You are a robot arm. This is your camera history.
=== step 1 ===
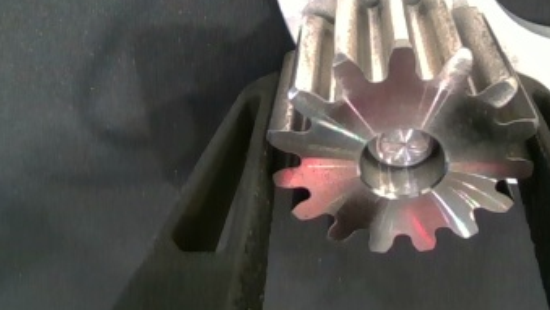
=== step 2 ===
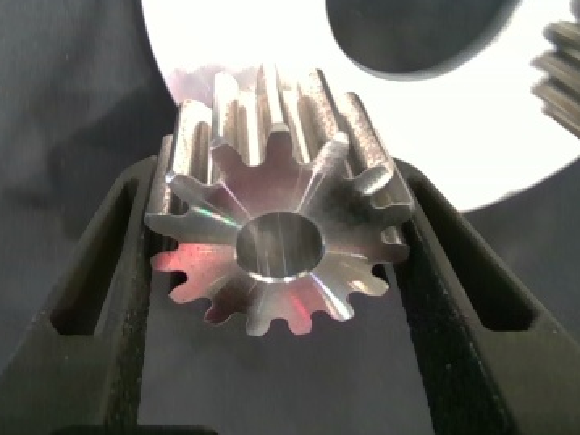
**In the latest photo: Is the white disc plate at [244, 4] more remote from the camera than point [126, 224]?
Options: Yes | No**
Yes

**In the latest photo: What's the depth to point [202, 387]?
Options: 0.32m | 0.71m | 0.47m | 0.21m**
0.21m

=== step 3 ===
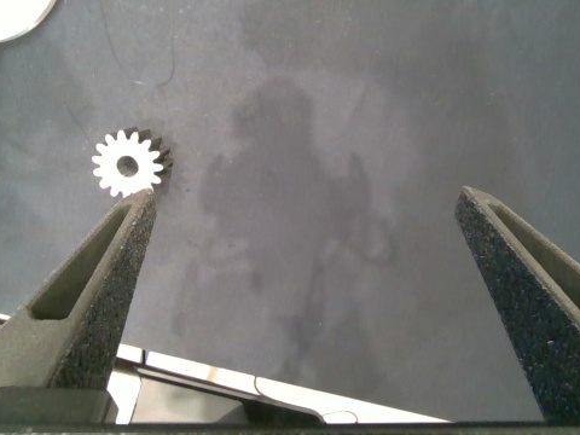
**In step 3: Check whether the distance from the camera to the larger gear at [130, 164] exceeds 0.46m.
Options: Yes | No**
No

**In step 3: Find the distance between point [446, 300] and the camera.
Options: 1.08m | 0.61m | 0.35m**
0.35m

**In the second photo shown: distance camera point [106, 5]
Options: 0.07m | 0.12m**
0.12m

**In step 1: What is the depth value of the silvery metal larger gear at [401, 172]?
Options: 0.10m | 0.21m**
0.10m

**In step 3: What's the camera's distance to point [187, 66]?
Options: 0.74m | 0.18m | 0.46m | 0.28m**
0.28m

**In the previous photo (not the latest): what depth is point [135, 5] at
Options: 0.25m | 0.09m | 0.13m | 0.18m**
0.13m

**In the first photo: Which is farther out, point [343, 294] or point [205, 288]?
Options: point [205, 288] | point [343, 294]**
point [343, 294]

